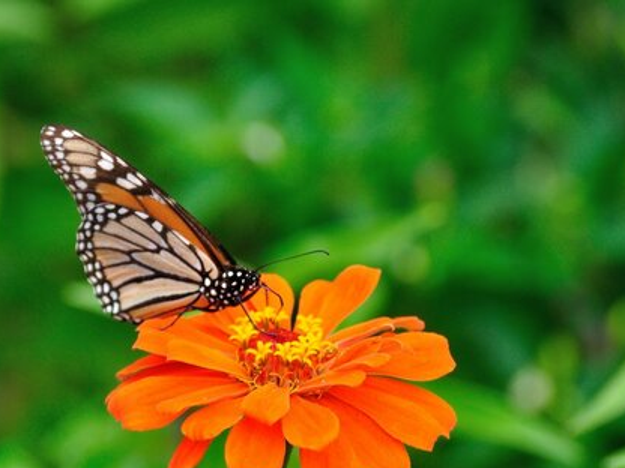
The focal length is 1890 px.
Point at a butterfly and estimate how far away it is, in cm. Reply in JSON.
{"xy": [141, 237], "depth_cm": 44.6}
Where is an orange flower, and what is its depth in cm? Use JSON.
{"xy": [293, 386], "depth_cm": 38.8}
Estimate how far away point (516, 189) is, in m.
0.65
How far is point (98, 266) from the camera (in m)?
0.44
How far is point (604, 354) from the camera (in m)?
0.62
